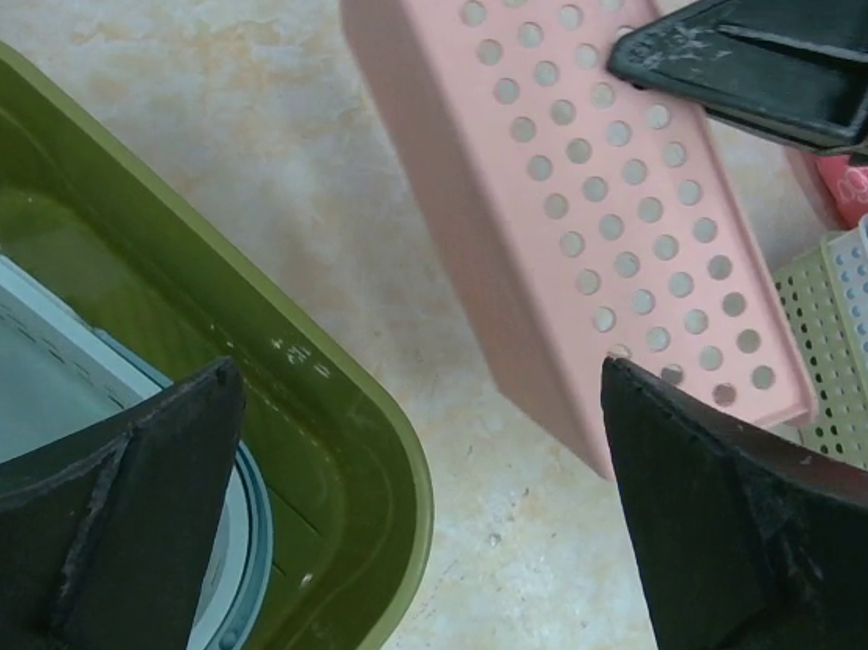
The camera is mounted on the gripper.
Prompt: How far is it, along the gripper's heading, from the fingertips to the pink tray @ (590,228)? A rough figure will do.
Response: That'd be 81 millimeters.

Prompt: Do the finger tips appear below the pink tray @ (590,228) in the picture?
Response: Yes.

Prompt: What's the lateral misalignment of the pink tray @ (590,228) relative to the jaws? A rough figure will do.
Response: Should be 60 millimeters to the right.

